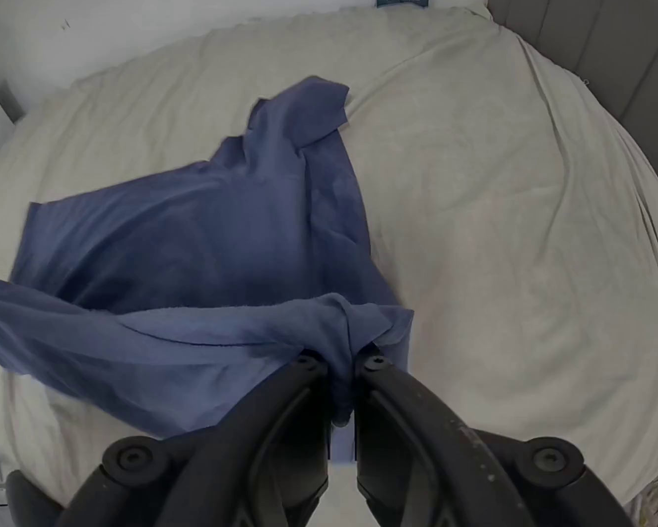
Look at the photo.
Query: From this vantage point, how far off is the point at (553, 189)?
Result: 0.254 m.
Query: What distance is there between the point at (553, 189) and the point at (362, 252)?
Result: 0.245 m.
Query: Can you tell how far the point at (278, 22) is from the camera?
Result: 0.567 m.
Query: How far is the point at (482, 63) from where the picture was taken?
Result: 0.368 m.
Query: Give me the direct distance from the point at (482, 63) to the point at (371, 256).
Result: 0.439 m.
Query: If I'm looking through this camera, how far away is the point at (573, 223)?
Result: 0.236 m.
